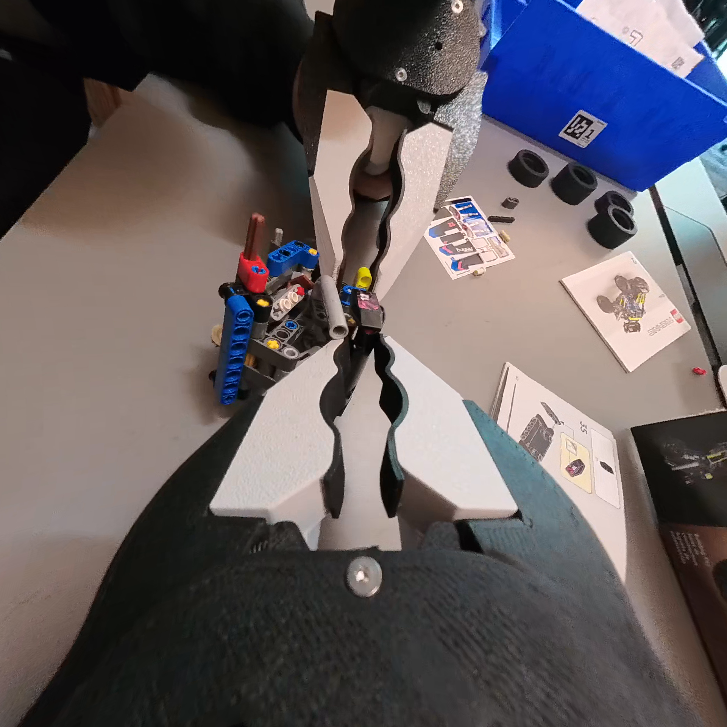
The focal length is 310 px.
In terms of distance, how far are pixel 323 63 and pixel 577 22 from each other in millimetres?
317

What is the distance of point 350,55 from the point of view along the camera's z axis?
14.3 centimetres

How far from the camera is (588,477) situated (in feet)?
0.685

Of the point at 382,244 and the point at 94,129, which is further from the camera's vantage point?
the point at 94,129

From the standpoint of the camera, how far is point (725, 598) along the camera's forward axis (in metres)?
0.187

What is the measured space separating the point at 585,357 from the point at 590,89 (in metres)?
0.303

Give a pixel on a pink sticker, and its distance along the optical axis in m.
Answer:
[365, 301], 0.138 m

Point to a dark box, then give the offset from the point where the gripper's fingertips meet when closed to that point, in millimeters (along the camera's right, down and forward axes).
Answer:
[692,492], offset (222, 101, 53)

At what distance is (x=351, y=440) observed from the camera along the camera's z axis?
18.1 centimetres

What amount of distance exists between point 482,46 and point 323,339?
44.7cm

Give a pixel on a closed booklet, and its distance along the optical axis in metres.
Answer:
(625,311), 0.306 metres

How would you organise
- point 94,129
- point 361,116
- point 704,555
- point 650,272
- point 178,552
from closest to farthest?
point 178,552 < point 361,116 < point 704,555 < point 94,129 < point 650,272

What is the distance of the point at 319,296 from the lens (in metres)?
0.154

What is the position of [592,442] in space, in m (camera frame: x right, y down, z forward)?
(0.171, 0.059, 0.228)

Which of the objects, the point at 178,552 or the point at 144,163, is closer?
the point at 178,552

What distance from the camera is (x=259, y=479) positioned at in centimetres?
6.9

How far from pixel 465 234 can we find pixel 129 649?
0.313m

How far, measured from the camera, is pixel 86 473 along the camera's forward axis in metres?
0.140

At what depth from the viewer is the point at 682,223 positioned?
0.426 metres

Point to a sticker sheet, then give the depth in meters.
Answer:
(468, 236), 0.281 meters

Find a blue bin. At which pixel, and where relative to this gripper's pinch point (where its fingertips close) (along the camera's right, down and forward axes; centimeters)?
[590, 86], offset (24.5, -28.4, 17.7)

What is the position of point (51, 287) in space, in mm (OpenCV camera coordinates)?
(-167, -41, 163)
